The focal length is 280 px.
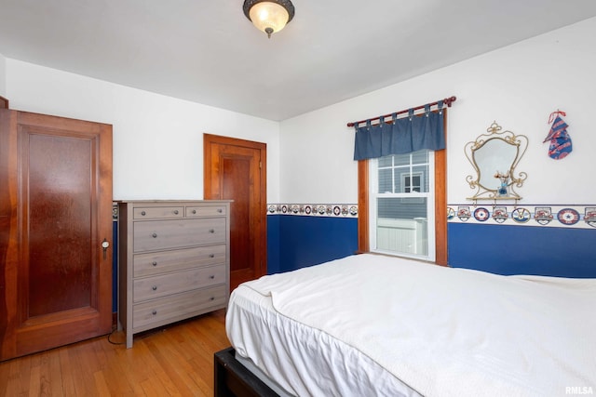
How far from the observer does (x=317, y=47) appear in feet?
7.21

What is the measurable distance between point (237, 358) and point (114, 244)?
6.61 ft

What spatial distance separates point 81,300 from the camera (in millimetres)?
2521

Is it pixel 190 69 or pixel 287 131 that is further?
pixel 287 131

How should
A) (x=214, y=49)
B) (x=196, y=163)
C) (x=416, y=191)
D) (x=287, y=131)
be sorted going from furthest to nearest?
(x=287, y=131), (x=196, y=163), (x=416, y=191), (x=214, y=49)

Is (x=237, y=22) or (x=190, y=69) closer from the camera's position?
(x=237, y=22)

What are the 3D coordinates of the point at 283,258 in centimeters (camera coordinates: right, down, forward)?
(-21, 87, 413)

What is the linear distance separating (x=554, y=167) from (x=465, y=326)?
66.2 inches

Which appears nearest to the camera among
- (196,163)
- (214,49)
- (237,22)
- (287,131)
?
(237,22)

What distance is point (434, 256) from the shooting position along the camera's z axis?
2.67 meters

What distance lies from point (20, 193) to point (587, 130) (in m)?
4.19

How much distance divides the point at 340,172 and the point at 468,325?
2.47 meters

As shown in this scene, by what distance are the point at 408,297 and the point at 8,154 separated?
9.84 ft

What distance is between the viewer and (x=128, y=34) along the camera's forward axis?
2025 millimetres

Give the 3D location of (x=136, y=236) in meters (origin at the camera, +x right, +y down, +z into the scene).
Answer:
(-1.38, 0.33, 2.42)

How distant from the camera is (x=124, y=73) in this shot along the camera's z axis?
2.63 metres

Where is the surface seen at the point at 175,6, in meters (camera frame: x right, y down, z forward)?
(-0.75, -1.18, 1.73)

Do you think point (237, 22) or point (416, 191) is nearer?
point (237, 22)

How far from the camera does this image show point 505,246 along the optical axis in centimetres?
221

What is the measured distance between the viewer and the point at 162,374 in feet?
6.61

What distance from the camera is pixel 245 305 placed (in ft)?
4.89

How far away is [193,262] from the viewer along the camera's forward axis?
8.98 ft

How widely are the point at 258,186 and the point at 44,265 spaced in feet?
7.77
